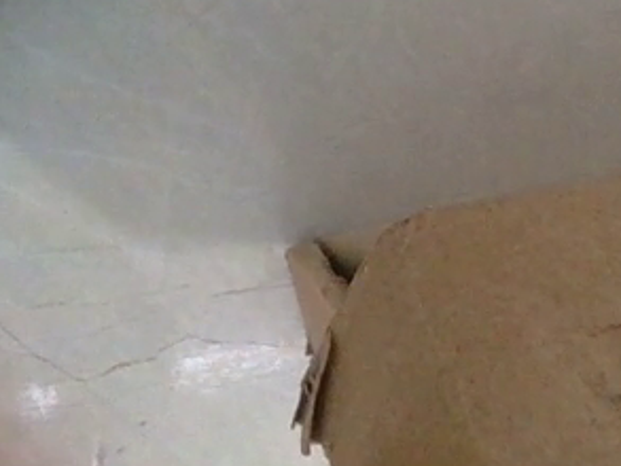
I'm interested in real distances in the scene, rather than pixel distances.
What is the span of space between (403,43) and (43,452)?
16.8cm

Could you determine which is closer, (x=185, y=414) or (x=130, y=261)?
(x=130, y=261)

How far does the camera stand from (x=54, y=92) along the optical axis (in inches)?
9.12

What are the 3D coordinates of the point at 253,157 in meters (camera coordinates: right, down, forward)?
(-0.016, -0.022, 0.246)

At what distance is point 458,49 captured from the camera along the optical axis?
242 mm

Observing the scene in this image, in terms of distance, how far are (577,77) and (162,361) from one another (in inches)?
6.17

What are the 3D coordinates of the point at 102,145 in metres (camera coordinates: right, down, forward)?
(-0.057, -0.024, 0.239)

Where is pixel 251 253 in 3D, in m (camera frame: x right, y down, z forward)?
(-0.017, 0.006, 0.258)

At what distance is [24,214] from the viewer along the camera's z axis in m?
0.243

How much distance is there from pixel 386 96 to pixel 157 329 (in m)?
0.099

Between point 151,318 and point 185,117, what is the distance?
0.209 ft

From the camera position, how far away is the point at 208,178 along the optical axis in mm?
247

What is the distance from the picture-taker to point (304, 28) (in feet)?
0.767

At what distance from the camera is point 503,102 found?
0.251 metres

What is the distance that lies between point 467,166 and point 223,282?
8.3 centimetres

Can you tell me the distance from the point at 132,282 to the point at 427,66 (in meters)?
0.108

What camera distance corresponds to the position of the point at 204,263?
257 mm

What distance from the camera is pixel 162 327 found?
0.863ft

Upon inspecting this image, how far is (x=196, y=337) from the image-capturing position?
0.266 meters

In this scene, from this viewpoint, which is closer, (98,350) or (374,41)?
(374,41)
